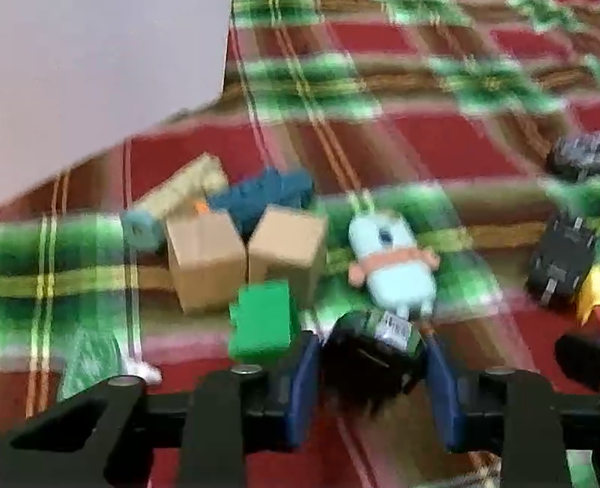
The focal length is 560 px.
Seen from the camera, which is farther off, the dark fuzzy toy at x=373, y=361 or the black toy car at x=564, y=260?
the black toy car
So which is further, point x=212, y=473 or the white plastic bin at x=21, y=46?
the white plastic bin at x=21, y=46
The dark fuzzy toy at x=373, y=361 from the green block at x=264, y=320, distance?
approximately 6.6 centimetres
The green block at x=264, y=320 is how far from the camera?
approximately 20.6 centimetres
